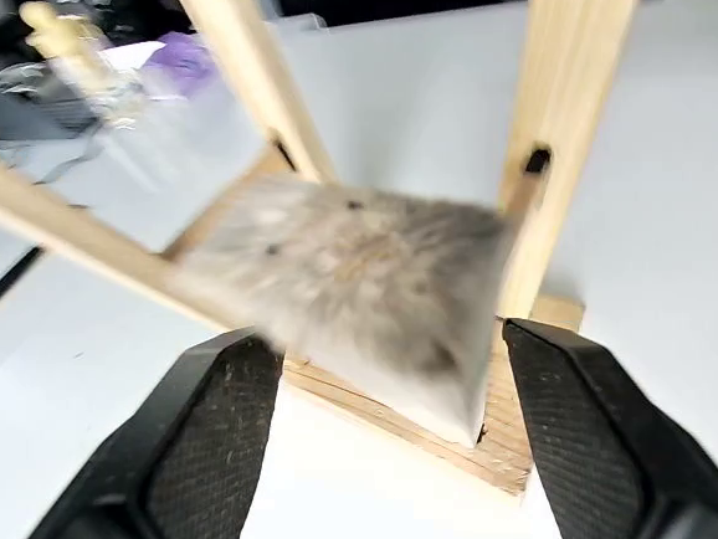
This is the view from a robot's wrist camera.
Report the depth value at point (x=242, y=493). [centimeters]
7.3 cm, roughly.
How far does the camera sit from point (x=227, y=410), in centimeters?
I'd estimate 7.1 cm.
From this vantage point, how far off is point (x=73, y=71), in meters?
The camera is 0.675 m from point (x=73, y=71).
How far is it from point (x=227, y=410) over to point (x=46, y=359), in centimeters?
Estimated: 45.2 cm.
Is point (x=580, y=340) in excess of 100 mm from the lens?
No.
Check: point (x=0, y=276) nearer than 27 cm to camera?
No.
